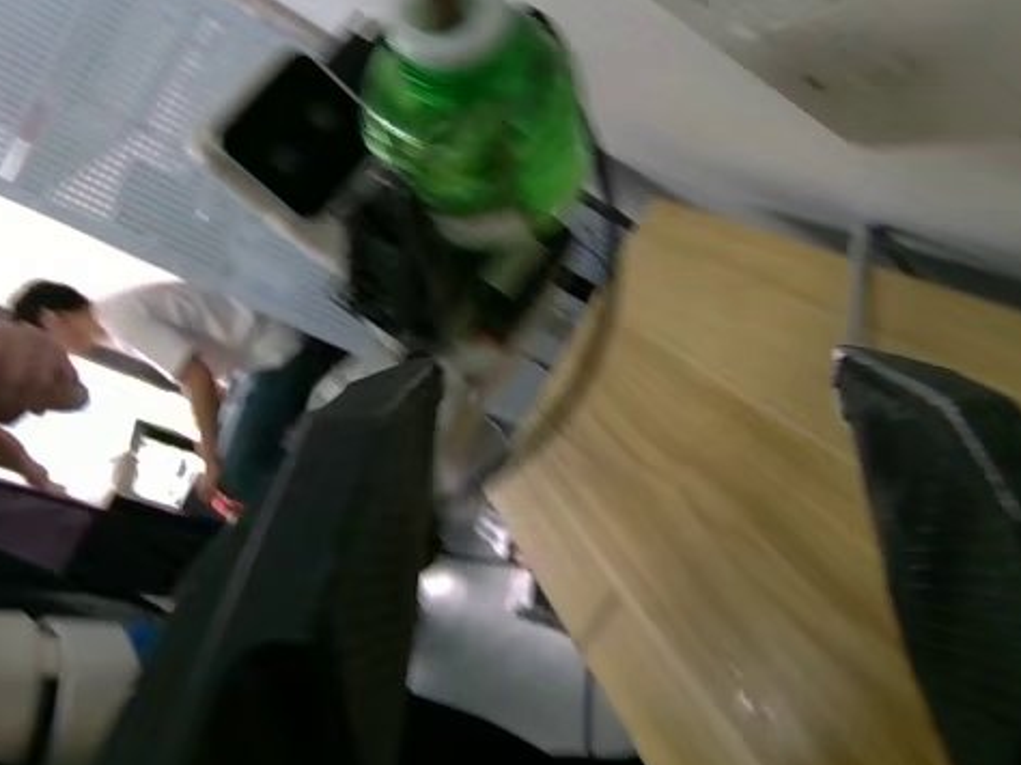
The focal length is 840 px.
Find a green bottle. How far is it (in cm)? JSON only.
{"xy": [472, 108], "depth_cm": 15.4}
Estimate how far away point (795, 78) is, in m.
0.222
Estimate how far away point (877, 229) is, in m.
0.535
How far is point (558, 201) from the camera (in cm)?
17.9
